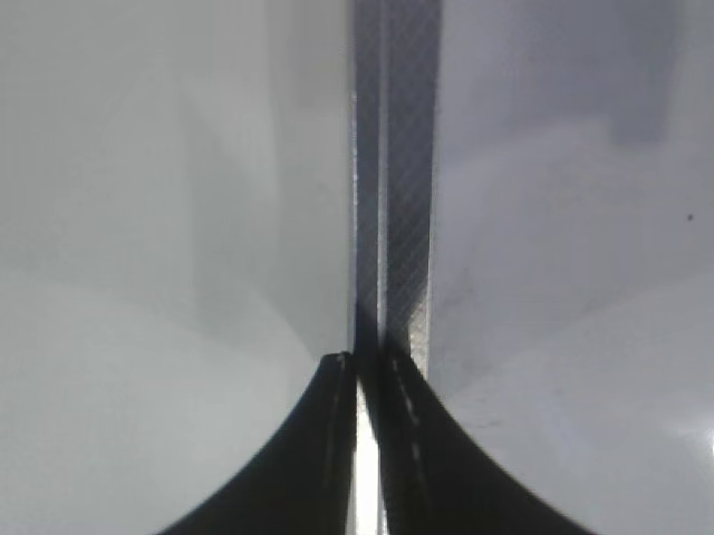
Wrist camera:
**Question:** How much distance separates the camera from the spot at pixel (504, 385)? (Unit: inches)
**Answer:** 5.4 inches or so.

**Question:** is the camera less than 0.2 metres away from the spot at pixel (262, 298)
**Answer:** yes

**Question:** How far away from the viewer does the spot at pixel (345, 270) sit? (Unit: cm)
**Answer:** That's 13.2 centimetres.

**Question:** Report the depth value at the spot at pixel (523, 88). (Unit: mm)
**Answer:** Estimated at 116 millimetres.

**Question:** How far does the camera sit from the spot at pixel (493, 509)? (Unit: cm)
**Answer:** Maybe 6.5 centimetres.

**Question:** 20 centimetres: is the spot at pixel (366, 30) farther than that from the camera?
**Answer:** no

